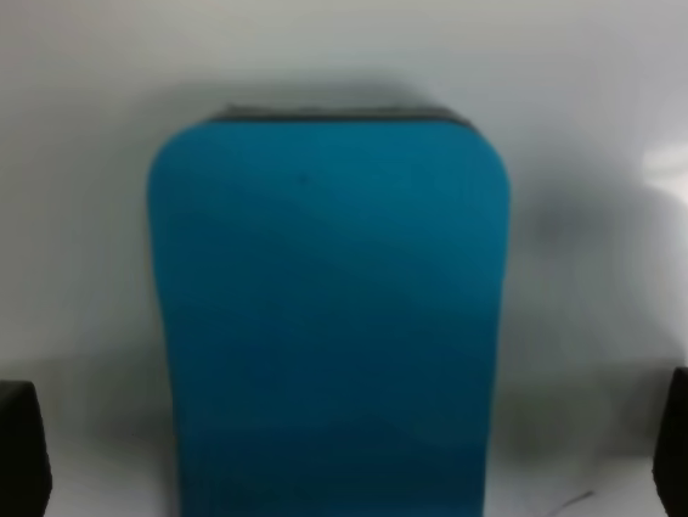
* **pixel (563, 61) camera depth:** 12.6 centimeters.
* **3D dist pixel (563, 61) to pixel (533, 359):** 5.5 centimeters.
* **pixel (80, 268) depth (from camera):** 14.0 centimeters.
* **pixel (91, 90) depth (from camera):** 13.1 centimeters.
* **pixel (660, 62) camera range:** 12.5 centimeters.
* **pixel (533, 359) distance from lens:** 14.1 centimeters.
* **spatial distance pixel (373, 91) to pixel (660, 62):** 4.8 centimeters.
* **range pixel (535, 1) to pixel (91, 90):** 7.8 centimeters.
